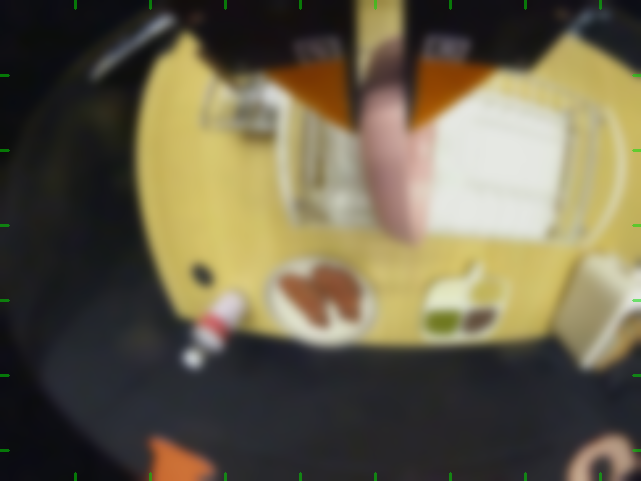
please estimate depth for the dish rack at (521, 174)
28.3 centimeters

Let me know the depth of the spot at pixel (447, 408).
35.4 centimeters

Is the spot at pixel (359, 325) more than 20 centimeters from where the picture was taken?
yes

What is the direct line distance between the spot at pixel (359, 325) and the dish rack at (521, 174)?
38.8 centimeters

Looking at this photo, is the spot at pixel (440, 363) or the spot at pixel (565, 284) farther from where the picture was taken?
the spot at pixel (440, 363)

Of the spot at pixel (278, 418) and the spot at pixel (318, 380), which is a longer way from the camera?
the spot at pixel (318, 380)

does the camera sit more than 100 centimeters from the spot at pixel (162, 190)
no

